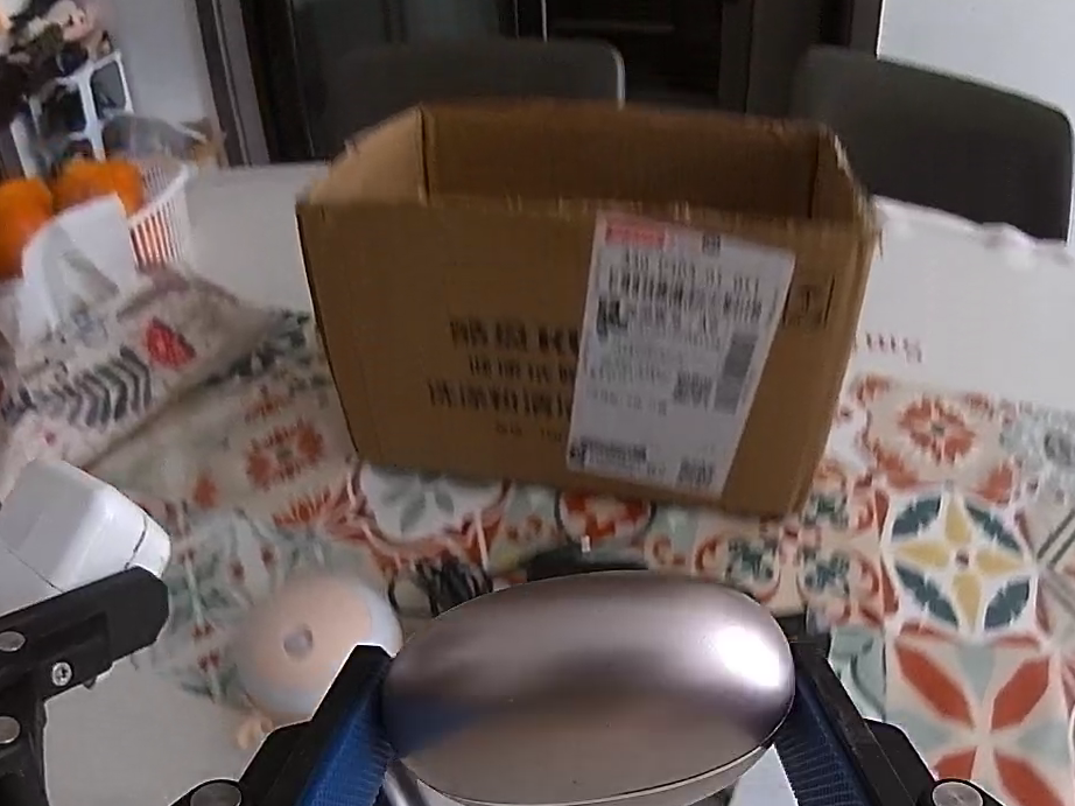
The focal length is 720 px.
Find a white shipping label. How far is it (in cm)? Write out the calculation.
Position in the image: (680, 323)
Edge pixels: (581, 339), (761, 374)
Size in pixels = √((761 - 581)² + (374 - 339)²) = 183 px
True size ≈ 7.6 cm
Distance = focal length × true size / size in pixels = 720 × 7.6 / 183 = 29.9 cm
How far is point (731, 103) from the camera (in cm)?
156.9
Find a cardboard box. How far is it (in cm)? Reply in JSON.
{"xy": [531, 281], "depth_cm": 28.1}
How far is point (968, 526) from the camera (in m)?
0.344
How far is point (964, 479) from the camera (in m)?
0.368
